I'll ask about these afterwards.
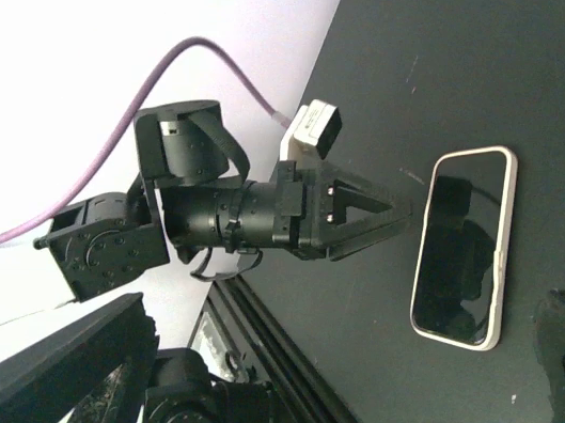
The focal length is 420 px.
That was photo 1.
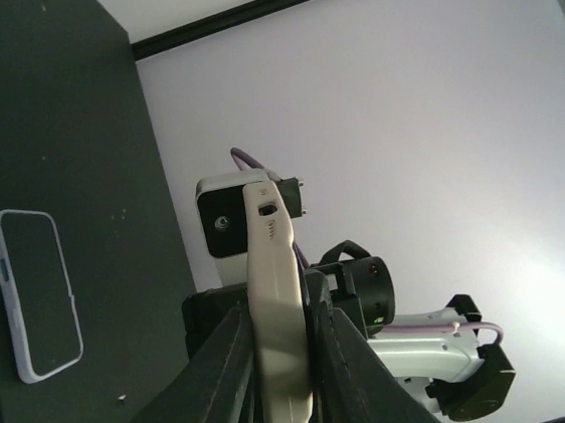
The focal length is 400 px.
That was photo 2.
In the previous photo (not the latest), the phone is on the right.
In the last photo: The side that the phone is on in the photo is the left.
